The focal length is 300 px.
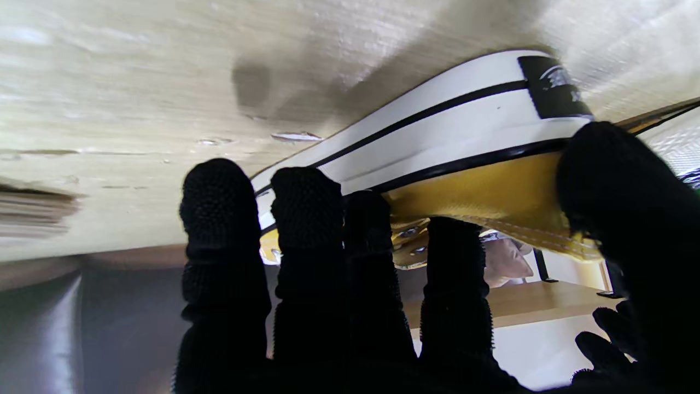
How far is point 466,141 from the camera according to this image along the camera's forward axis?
0.086 meters

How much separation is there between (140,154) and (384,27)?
106mm

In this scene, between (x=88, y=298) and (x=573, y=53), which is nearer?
(x=573, y=53)

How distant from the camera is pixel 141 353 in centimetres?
39.0

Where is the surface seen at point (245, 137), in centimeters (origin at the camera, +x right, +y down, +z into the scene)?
(-4.4, -2.2, 11.8)

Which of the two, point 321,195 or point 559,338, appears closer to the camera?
point 321,195

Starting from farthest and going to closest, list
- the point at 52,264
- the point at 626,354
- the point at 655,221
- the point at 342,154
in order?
the point at 52,264, the point at 626,354, the point at 342,154, the point at 655,221

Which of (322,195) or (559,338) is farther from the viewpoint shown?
(559,338)

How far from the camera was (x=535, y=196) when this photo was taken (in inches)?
3.14

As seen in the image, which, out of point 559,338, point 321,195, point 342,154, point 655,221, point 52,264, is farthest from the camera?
point 559,338

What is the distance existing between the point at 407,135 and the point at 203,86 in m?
0.061

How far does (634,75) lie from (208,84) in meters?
0.160

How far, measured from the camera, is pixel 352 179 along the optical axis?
0.111 m

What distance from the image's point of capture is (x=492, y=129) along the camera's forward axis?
0.271ft

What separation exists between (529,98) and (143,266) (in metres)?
0.493

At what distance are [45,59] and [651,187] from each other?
12.8 centimetres

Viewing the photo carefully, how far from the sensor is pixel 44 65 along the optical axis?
0.066 m

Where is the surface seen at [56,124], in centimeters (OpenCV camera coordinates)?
(-9.1, -2.1, 8.9)

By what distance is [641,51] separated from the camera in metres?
0.103

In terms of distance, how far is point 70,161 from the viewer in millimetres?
114

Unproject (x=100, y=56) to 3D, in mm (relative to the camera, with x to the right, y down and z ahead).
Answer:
(-58, -31, 66)

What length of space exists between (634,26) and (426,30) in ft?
0.220

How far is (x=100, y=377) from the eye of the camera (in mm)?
365
